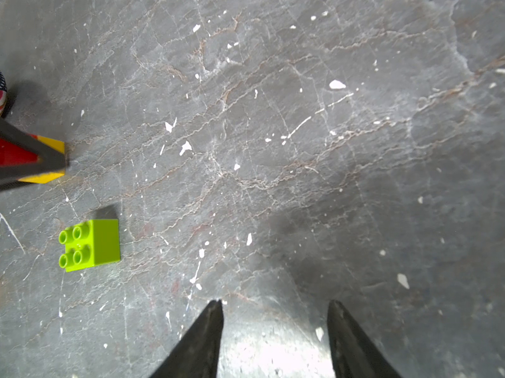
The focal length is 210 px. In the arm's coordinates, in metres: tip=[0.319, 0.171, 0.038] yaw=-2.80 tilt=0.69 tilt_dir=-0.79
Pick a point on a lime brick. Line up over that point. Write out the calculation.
Lime brick: at (93, 243)
Going straight down, the gripper lands at: (294, 291)
Offset right in the image ≈ -0.143 m
Offset up in the image ≈ 0.022 m
Image right, in the arm's axes = (cos(yaw), sin(yaw)) = (cos(-2.80), sin(-2.80)) = (-0.942, -0.335)
Image up, in the arm's axes = (-sin(yaw), cos(yaw)) = (0.335, -0.942)
Move = offset right · image right + offset up · image up = -0.143 · (-0.942, -0.335) + 0.022 · (0.335, -0.942) = (0.142, 0.027) m
New position = tip + move = (0.319, 0.171) + (0.142, 0.027) = (0.461, 0.198) m
Distance to move = √(0.142² + 0.027²) = 0.145 m
Lined up before moving (within 0.02 m)? 0.145 ≥ 0.02, so no
